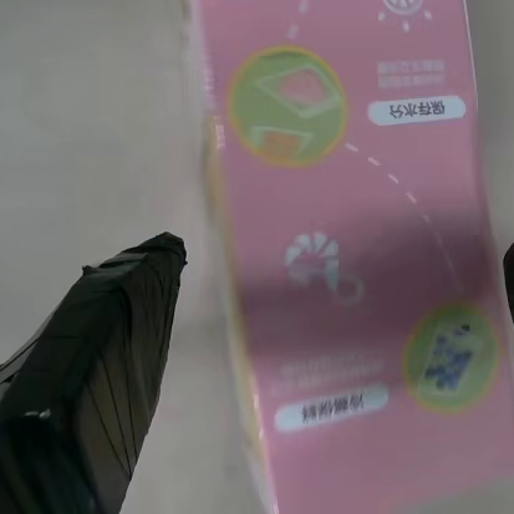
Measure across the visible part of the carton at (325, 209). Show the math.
Physical size ≈ 5.1 cm
Edges: (223, 223), (482, 190)
Size in the image = √((482 − 223)² + (223 − 190)²) = 261 px
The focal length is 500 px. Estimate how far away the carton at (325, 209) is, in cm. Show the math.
Depth = focal length × physical size ÷ size in the image = 500 × 5.1 ÷ 261 = 9.8 cm
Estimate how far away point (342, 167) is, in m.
0.090
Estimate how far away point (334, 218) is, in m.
0.090
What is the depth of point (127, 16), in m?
0.123
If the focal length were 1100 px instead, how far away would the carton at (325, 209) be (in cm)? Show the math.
Depth = focal length × physical size ÷ size in the image = 1100 × 5.1 ÷ 261 = 21.5 cm
